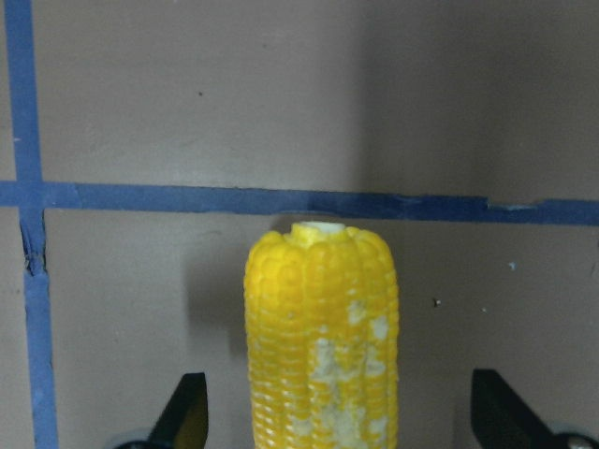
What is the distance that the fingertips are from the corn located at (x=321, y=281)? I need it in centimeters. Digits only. 5.4
